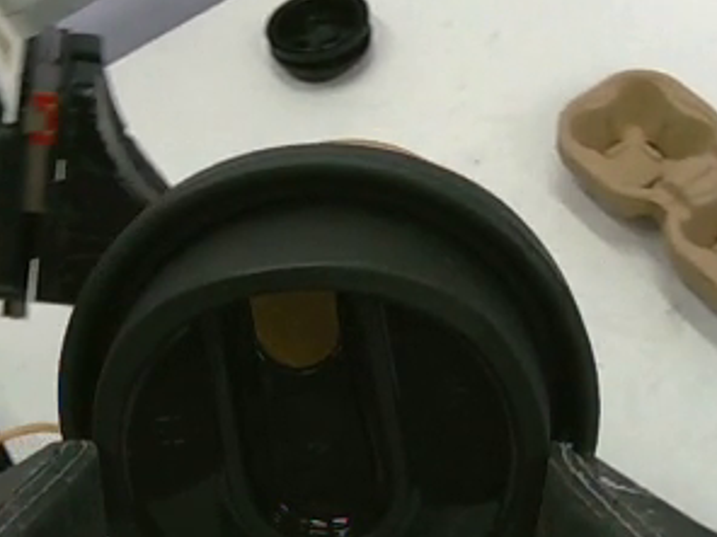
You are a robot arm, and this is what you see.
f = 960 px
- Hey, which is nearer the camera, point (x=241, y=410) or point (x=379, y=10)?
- point (x=241, y=410)
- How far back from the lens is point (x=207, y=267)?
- roughly 0.141 meters
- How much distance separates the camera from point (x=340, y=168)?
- roughly 0.149 meters
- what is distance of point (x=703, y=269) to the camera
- roughly 0.626 meters
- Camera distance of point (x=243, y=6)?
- roughly 0.872 meters
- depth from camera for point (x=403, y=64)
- roughly 0.818 meters
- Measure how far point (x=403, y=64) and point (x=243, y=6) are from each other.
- roughly 0.166 meters
